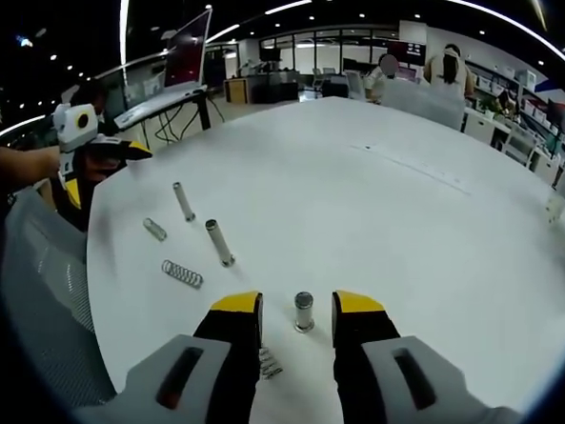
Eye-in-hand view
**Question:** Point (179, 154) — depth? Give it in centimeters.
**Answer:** 47.0

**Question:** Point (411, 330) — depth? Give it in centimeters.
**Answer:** 13.1

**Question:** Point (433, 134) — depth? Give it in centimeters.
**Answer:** 51.7

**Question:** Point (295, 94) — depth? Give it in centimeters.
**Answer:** 464.1

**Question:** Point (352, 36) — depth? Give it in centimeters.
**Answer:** 377.0

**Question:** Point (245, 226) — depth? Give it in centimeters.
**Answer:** 25.3

